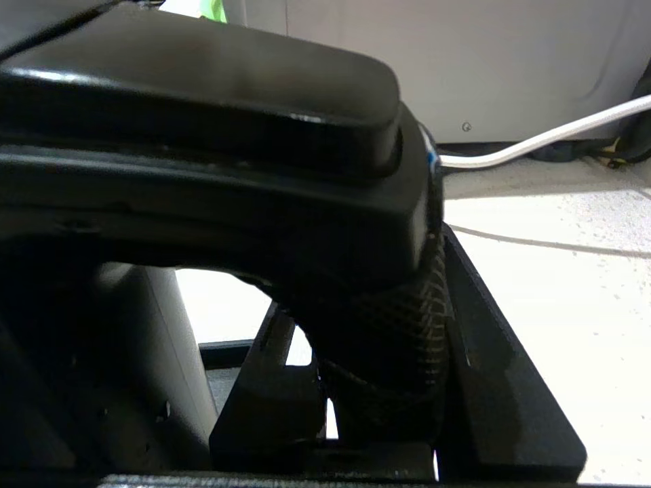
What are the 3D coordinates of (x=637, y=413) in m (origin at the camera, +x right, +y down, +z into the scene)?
(0.163, 0.089, 0.221)

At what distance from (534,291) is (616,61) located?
0.756 feet

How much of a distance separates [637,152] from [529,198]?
4.26 inches

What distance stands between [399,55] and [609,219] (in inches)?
8.70

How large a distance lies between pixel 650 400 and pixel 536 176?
9.51 inches

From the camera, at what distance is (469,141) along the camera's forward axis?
0.41 metres

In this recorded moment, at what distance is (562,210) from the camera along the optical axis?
1.207 ft

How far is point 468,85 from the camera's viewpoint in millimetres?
367

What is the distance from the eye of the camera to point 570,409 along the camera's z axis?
8.79 inches

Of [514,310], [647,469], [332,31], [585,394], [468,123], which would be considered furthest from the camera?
[468,123]

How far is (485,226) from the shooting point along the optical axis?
1.146ft

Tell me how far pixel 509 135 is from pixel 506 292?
0.18m

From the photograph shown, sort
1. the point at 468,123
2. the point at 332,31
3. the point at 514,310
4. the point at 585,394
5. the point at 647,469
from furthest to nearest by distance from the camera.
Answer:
the point at 468,123, the point at 332,31, the point at 514,310, the point at 585,394, the point at 647,469

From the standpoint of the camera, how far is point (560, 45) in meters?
0.35

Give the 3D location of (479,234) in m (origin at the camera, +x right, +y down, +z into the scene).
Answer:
(0.121, -0.007, 0.341)

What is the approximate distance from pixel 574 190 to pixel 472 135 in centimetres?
10.5

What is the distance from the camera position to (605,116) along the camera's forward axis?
0.878 feet

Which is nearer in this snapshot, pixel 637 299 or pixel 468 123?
pixel 637 299

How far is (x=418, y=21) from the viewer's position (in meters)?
0.33

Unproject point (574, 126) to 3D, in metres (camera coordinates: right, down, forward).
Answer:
(0.160, -0.076, 0.275)

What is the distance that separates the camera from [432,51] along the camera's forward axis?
34.3 centimetres

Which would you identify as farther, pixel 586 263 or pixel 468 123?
pixel 468 123

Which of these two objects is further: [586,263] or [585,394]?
[586,263]
